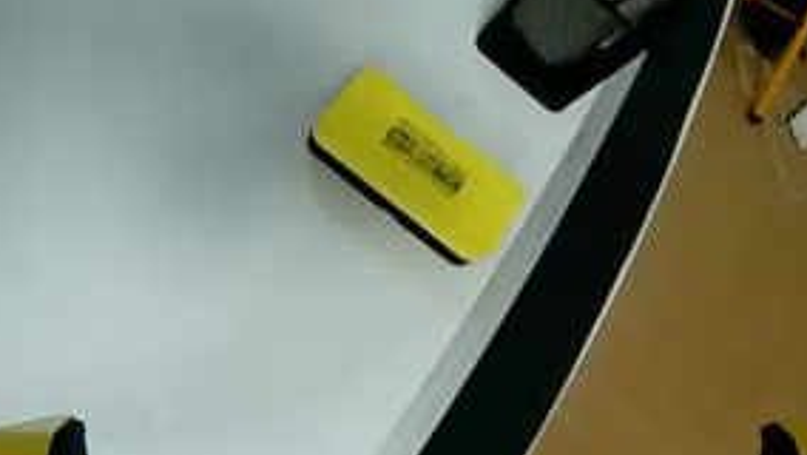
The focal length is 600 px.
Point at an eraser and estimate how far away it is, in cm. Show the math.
Location: (416, 163)
Edge pixels: (334, 99), (505, 240)
Span in the image = sqrt((505 - 334)^2 + (240 - 99)^2) = 222 px
True span: about 11.2 cm
Depth = focal length * true span / span in the image = 600 * 11.2 / 222 = 30.3 cm
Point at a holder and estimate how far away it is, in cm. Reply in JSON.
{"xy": [558, 27], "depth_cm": 32.5}
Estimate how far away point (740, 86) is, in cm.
168.3
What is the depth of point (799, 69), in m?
1.848
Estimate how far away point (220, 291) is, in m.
0.274
